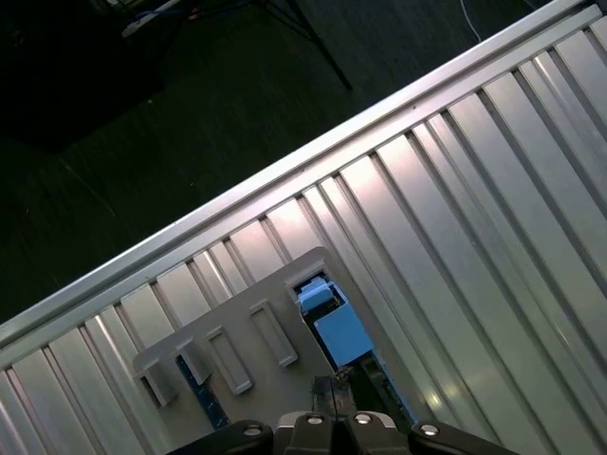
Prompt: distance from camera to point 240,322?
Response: Approximately 33 centimetres

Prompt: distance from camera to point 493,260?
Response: Approximately 34 centimetres

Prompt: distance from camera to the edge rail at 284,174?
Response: Approximately 35 centimetres

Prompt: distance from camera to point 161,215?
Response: Approximately 110 centimetres

